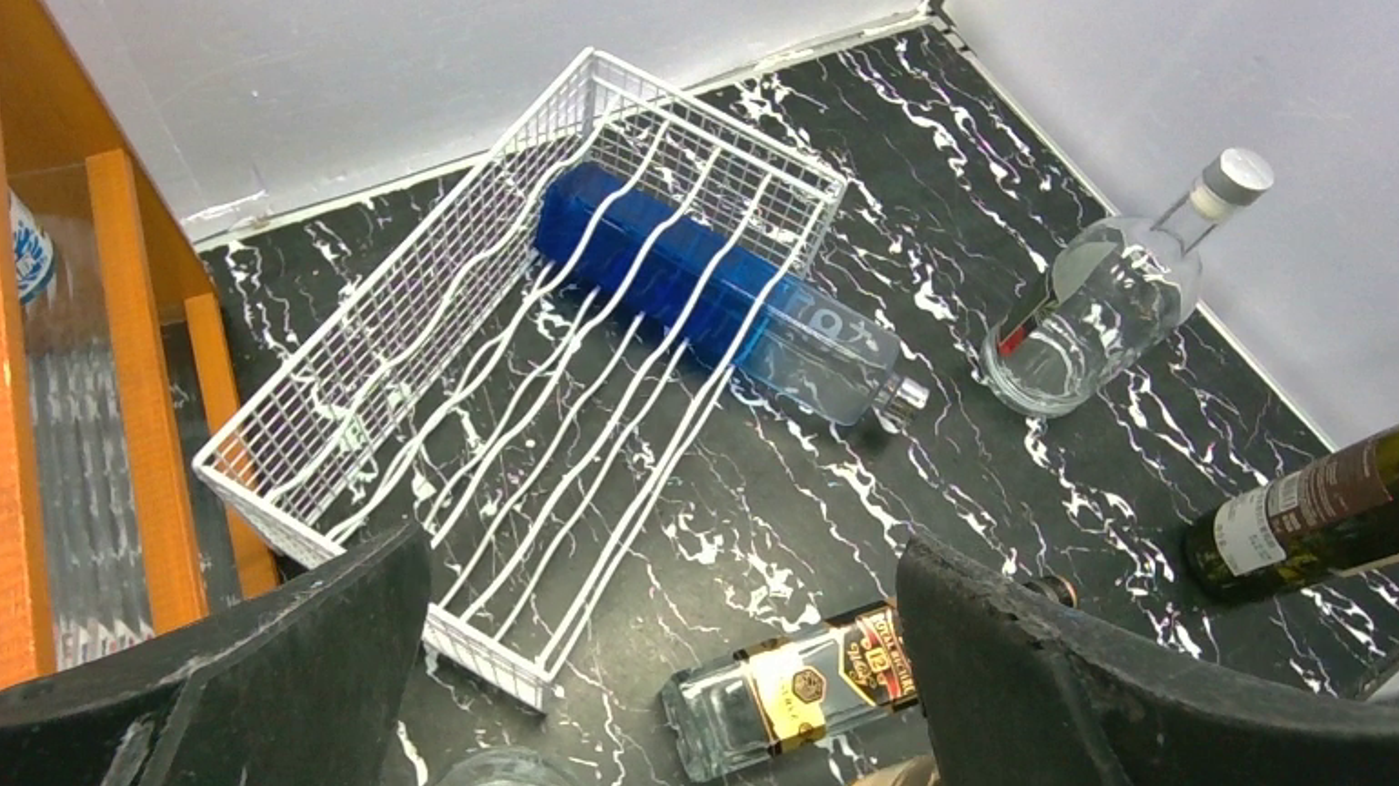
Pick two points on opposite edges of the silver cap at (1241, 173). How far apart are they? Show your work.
True size ≈ 3.4 cm
Opposite edges: (1217, 198), (1258, 157)
Size in pixels = √((1258 - 1217)² + (198 - 157)²) = 58 px
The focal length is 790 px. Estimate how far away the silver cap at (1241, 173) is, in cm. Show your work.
Distance from the camera = focal length · true size / size in pixels = 790 · 3.4 / 58 = 46.3 cm
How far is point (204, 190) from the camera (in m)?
0.588
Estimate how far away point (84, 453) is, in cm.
35.8
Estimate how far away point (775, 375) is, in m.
0.582
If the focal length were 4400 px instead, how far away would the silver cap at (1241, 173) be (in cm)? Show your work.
Distance from the camera = focal length · true size / size in pixels = 4400 · 3.4 / 58 = 257.9 cm
